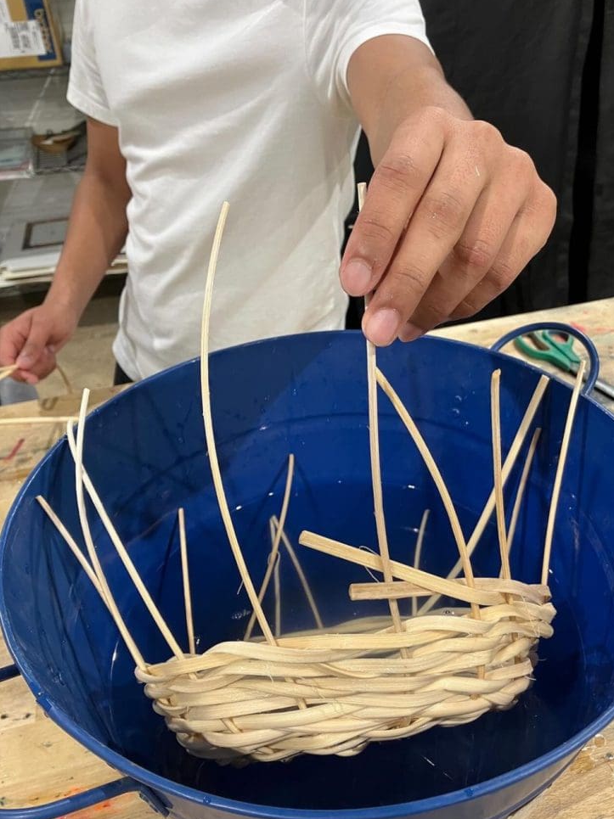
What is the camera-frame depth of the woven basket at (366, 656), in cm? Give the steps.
Edge pixels: (76, 416), (554, 632)
Actual size across the line of sight ≈ 24.9 cm
Size in pixels = √((554 − 76)² + (632 − 416)²) = 525 px
Focal length ≈ 670 px
Depth = focal length × actual size / size in pixels = 670 × 24.9 / 525 = 31.8 cm
